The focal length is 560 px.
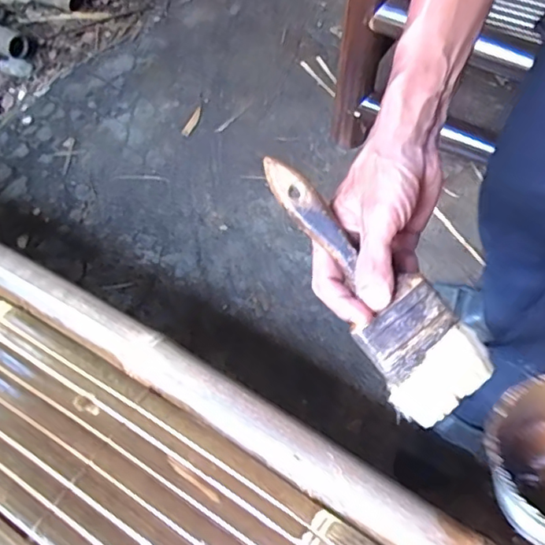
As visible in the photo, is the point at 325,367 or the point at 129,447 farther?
the point at 325,367

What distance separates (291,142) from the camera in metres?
1.327

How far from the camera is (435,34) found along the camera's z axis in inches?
14.45

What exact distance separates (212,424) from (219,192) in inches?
28.05

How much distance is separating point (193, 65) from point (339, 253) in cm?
124.1

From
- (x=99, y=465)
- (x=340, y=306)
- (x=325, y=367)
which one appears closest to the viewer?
(x=340, y=306)

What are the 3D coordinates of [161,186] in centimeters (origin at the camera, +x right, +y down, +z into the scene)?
(-24.4, -19.0, 124.4)

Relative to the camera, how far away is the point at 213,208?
120.6cm

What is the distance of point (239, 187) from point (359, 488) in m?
0.808

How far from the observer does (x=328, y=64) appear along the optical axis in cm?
144.5

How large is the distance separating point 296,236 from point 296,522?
0.686m

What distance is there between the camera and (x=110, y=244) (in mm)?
1158

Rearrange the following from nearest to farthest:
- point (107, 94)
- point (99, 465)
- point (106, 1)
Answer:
point (99, 465) → point (107, 94) → point (106, 1)

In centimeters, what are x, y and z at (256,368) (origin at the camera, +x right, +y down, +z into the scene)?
(-2.9, 17.5, 102.6)

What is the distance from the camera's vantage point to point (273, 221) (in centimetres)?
116.0

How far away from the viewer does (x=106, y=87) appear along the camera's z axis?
1.421m

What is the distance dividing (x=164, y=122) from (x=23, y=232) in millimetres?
422

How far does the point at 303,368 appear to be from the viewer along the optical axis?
3.379 ft

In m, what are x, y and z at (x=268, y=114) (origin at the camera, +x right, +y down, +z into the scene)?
(-0.011, -0.385, 1.377)

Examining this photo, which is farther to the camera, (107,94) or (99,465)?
(107,94)

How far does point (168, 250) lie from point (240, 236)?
147 mm

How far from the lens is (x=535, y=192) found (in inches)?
26.12

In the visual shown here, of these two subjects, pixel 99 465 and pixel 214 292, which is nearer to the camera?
pixel 99 465
